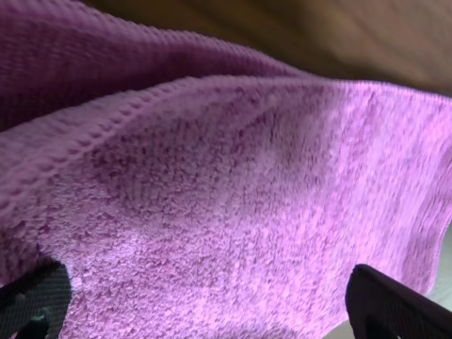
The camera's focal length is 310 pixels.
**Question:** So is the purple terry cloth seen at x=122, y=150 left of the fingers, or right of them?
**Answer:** left

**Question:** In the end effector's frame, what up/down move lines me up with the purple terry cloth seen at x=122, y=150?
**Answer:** up by 3.7 centimeters

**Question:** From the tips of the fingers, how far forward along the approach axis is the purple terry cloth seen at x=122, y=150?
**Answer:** around 1.3 centimeters

